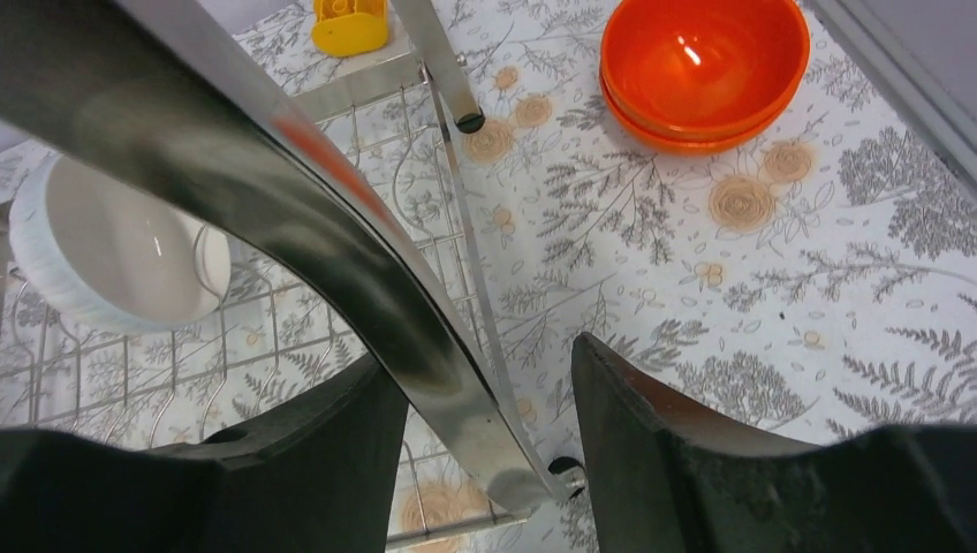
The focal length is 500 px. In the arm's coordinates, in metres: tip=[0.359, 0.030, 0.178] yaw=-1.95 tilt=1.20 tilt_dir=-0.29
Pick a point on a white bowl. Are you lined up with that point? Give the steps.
White bowl: pixel (110, 262)
Where the gripper would land if it went straight down: (490, 343)
Error right in the image ≈ -0.255 m
Error up in the image ≈ 0.076 m
Image right, in the arm's axes = (cos(yaw), sin(yaw)) = (cos(-1.95), sin(-1.95)) = (-0.370, -0.929)
Image up, in the arm's axes = (-sin(yaw), cos(yaw)) = (0.929, -0.370)
Move = error right × image right + error up × image up = -0.255 × (-0.370, -0.929) + 0.076 × (0.929, -0.370) = (0.165, 0.209) m
New position = tip + move = (0.359, 0.030) + (0.165, 0.209) = (0.524, 0.239) m
Distance to move = √(0.165² + 0.209²) = 0.266 m
Lined up (within 0.02 m)? 0.266 ≥ 0.02, so no
